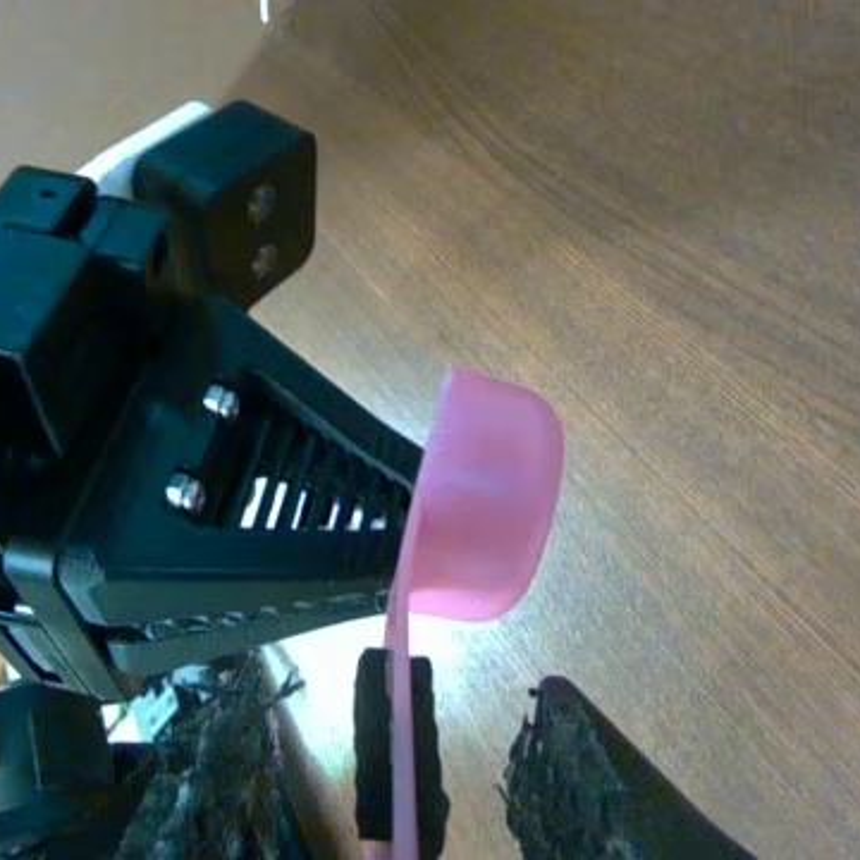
Specify the displacement of the fingertips to the pink scoop, resolved along the gripper's left-right, up-down and forward-back axes. I need it in m.
right by 0.014, then up by 0.010, then forward by 0.043

